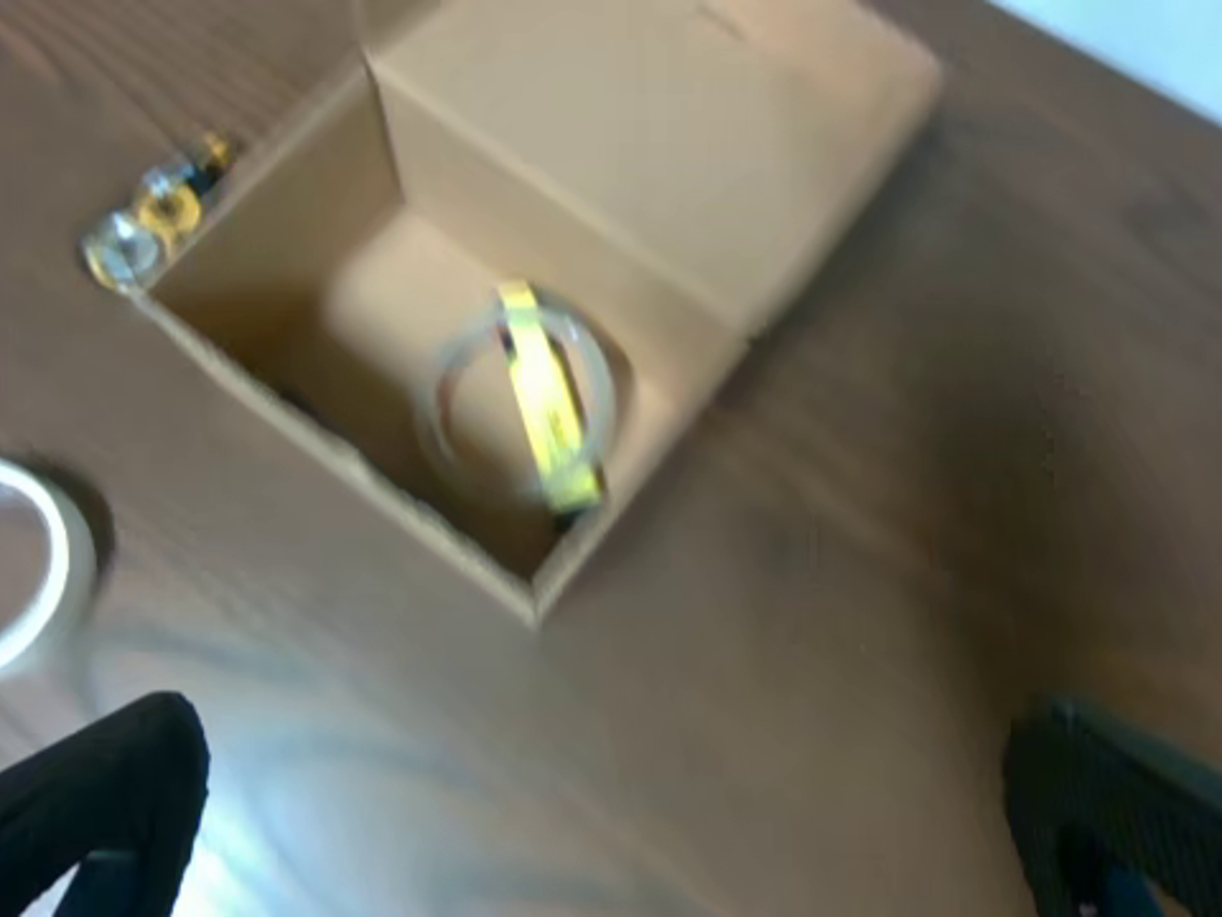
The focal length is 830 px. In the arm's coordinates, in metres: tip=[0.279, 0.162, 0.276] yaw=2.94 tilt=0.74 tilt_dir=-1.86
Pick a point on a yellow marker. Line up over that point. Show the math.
Yellow marker: pixel (548, 408)
Spot straight below the gripper: (540, 731)
Error right in the picture: about -0.001 m
Error up in the picture: about 0.146 m
Picture right, in the arm's axes = (cos(yaw), sin(yaw)) = (cos(2.94), sin(2.94)) = (-0.980, 0.200)
Picture up, in the arm's axes = (-sin(yaw), cos(yaw)) = (-0.200, -0.980)
Move = error right * picture right + error up * picture up = -0.001 * (-0.980, 0.200) + 0.146 * (-0.200, -0.980) = (-0.028, -0.143) m
New position = tip + move = (0.279, 0.162) + (-0.028, -0.143) = (0.251, 0.019) m
Length of the move = sqrt((-0.028)^2 + (-0.143)^2) = 0.146 m
Lined up to begin with (within 0.02 m)? 0.146 >= 0.02, so no
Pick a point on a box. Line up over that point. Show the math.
Box: pixel (630, 151)
Spot straight below the gripper: (540, 731)
Error right in the picture: about 0.027 m
Error up in the picture: about 0.229 m
Picture right, in the arm's axes = (cos(yaw), sin(yaw)) = (cos(2.94), sin(2.94)) = (-0.980, 0.200)
Picture up, in the arm's axes = (-sin(yaw), cos(yaw)) = (-0.200, -0.980)
Move = error right * picture right + error up * picture up = 0.027 * (-0.980, 0.200) + 0.229 * (-0.200, -0.980) = (-0.072, -0.219) m
New position = tip + move = (0.279, 0.162) + (-0.072, -0.219) = (0.207, -0.057) m
Length of the move = sqrt((-0.072)^2 + (-0.219)^2) = 0.231 m
Lined up to begin with (within 0.02 m)? 0.231 >= 0.02, so no
